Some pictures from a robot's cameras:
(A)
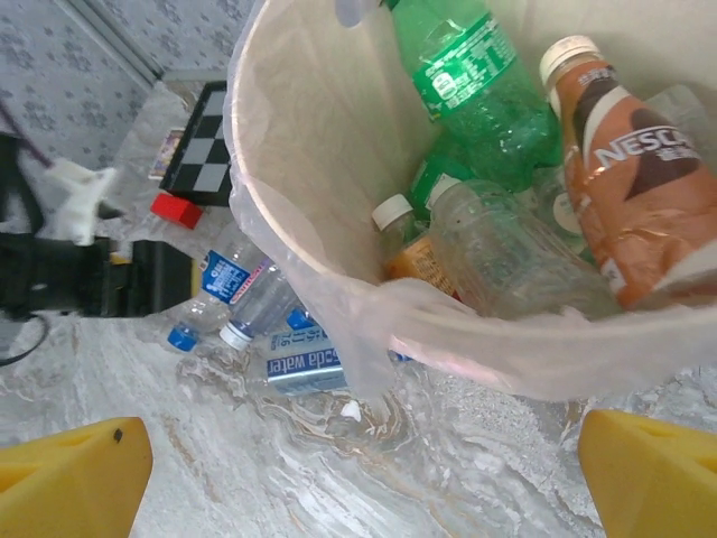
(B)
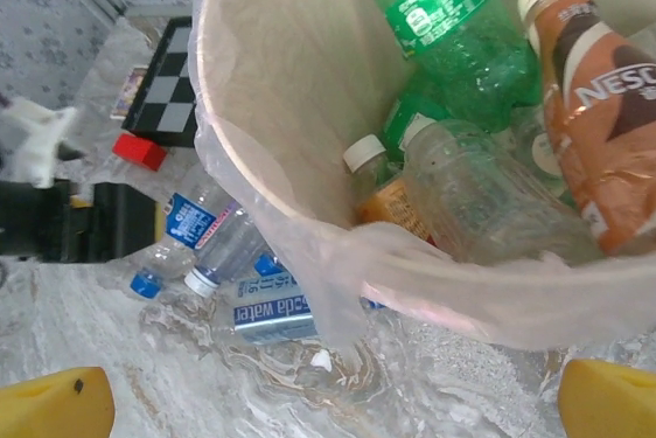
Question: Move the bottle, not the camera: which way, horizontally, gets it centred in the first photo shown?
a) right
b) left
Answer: b

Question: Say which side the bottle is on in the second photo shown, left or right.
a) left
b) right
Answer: b

